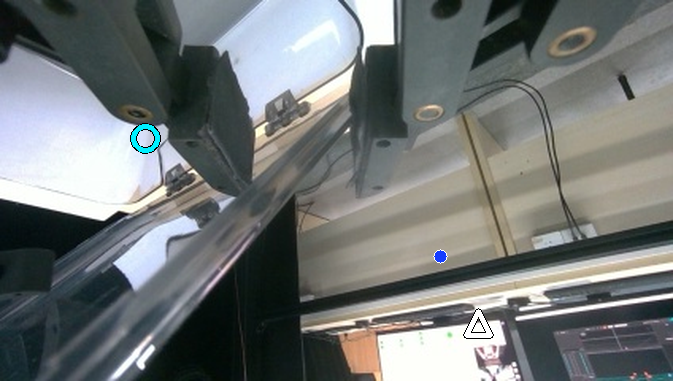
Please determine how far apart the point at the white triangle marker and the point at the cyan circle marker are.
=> Around 149.9 centimeters.
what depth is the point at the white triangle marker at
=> Roughly 143.0 centimeters from the viewpoint.
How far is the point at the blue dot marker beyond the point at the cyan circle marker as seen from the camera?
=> That's about 105.4 centimeters.
